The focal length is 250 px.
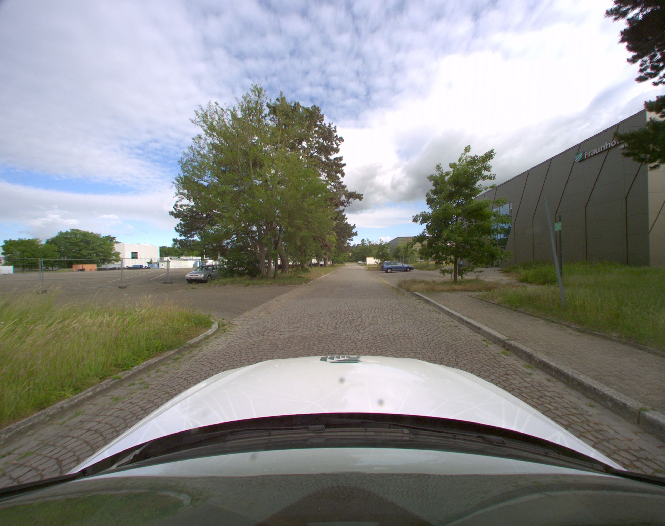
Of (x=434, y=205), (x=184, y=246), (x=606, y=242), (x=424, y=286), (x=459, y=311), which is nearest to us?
(x=459, y=311)

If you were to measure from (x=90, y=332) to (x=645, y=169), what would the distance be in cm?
1393

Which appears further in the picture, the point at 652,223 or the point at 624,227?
the point at 624,227

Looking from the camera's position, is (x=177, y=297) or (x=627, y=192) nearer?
(x=177, y=297)

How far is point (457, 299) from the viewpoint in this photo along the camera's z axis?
890cm

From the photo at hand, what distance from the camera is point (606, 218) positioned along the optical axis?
1745 cm

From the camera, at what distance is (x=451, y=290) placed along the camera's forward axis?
37.2 feet

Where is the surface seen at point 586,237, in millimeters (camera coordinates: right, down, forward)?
(18956, -1794, 18917)

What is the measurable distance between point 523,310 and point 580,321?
58.1 inches

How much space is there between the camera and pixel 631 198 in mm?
15844

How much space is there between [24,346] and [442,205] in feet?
46.1

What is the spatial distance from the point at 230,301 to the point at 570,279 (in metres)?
16.3

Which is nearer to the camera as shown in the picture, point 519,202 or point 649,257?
point 649,257

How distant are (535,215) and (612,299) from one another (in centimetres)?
2285

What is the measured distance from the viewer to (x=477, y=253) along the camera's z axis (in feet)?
45.7

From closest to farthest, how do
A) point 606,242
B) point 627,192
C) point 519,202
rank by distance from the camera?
point 627,192
point 606,242
point 519,202

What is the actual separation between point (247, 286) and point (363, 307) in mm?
10716

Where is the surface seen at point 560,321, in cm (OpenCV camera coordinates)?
(483, 127, 537)

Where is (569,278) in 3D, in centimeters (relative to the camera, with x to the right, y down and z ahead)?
(1202, 87, 1285)

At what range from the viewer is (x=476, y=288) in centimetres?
1115

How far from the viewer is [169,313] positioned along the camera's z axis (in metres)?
6.61

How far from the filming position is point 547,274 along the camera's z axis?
1346 cm

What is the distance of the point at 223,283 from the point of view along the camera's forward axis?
58.0ft
